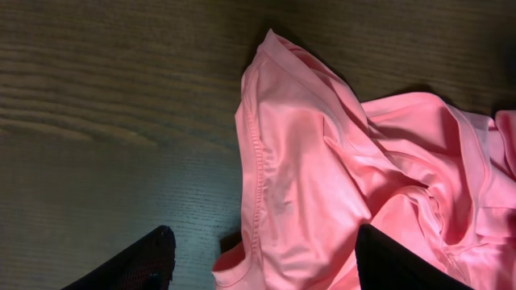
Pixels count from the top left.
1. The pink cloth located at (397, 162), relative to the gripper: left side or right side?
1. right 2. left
1.
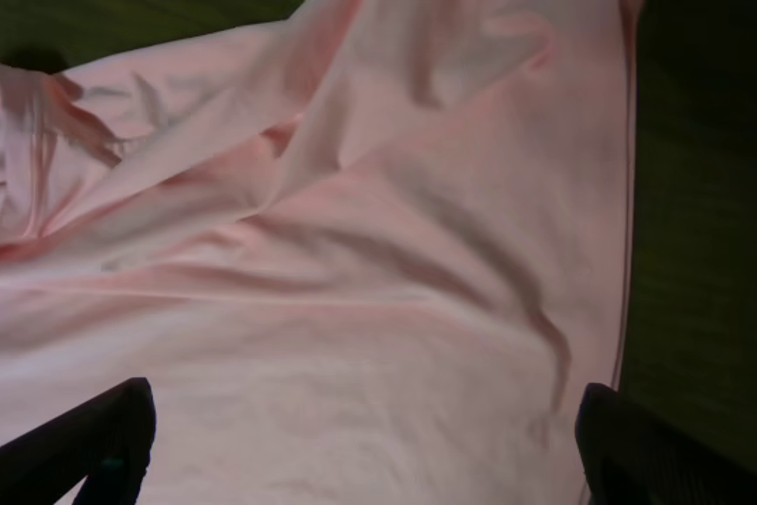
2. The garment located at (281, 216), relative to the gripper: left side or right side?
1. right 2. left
2.
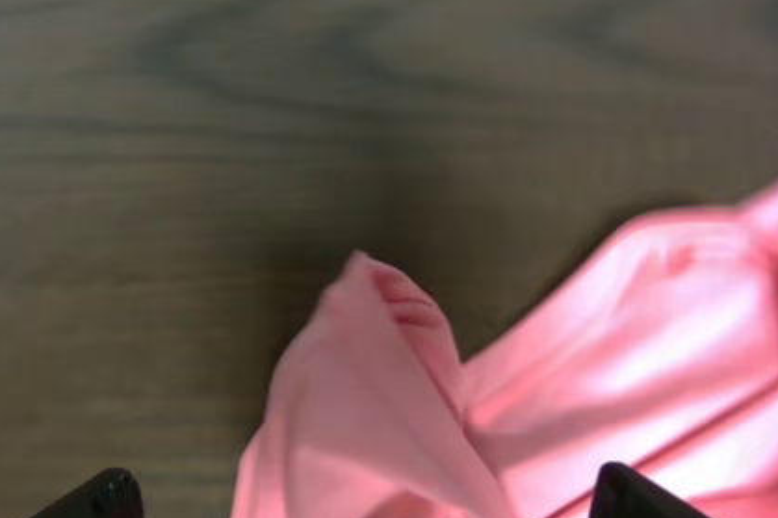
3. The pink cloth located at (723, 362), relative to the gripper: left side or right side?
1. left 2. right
2.
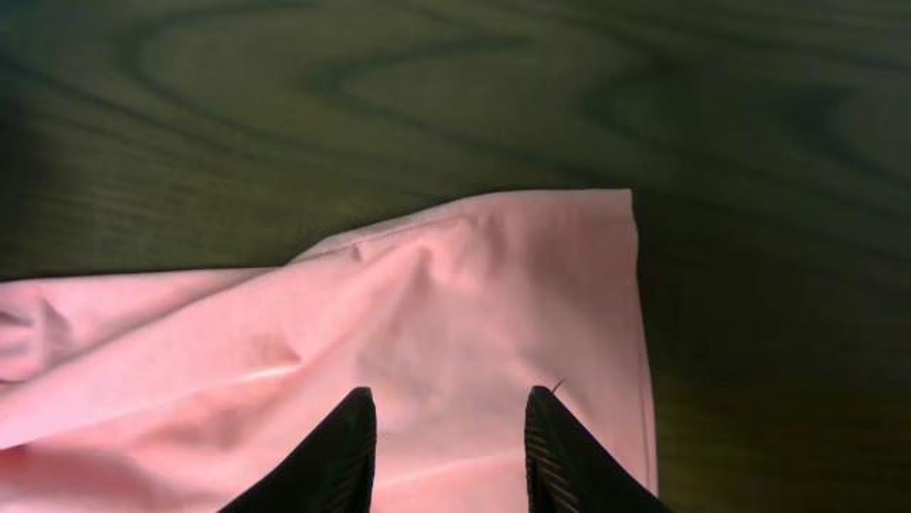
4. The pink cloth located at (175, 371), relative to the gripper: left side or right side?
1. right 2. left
2.
